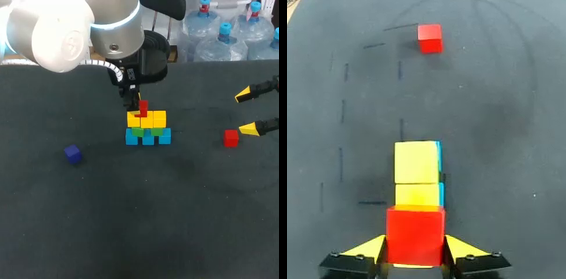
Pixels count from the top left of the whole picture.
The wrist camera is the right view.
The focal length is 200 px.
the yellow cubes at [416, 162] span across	0.034 m
